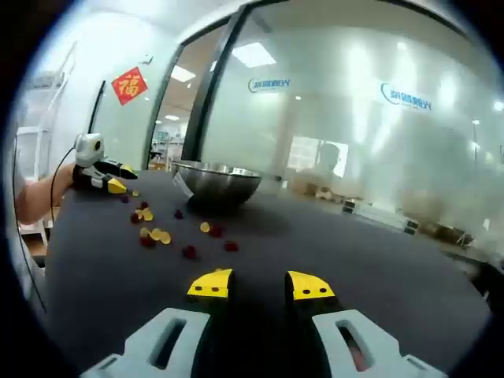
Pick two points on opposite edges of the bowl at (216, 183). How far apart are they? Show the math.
Real span ≈ 15.4 cm
Edge pixels: (176, 182), (255, 192)
Apparent span = √((255 − 176)² + (192 − 182)²) = 80 px
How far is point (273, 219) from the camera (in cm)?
37.2
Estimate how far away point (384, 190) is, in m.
0.51
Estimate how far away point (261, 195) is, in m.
0.65
